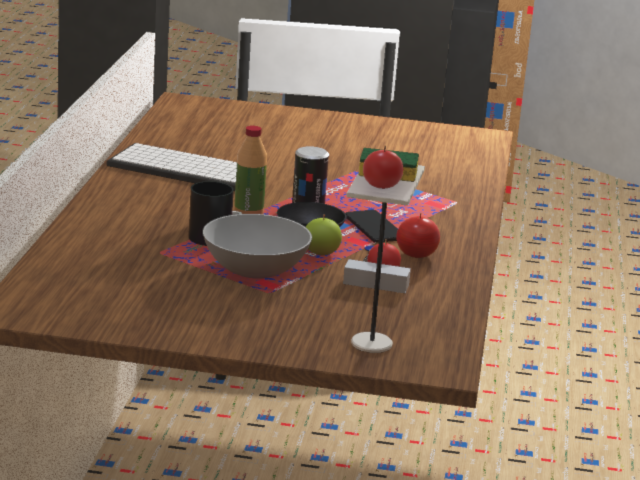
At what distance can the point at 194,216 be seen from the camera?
2.99m

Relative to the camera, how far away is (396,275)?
2.85 meters

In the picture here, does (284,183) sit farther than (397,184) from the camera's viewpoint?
Yes

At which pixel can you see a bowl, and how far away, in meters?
(256, 241), 2.969 meters

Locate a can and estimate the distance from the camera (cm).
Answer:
(310, 175), 314.4 cm

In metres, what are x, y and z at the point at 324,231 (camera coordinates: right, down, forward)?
(0.008, -0.016, 2.954)

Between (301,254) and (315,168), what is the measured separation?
33.5 cm

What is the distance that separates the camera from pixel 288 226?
295.8 centimetres

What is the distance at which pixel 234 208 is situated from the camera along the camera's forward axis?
3157 mm

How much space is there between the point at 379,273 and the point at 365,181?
0.17m

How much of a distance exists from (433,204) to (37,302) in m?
0.92

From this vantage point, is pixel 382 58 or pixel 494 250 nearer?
pixel 494 250

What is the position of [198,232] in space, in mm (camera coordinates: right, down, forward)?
(-225, -14, 2990)

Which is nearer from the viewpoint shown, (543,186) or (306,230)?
(306,230)

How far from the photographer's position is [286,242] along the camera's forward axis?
2954mm

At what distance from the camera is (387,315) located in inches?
108.86

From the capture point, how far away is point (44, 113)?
19.925ft

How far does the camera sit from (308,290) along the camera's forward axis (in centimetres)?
283.9

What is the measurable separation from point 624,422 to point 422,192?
1.10 metres
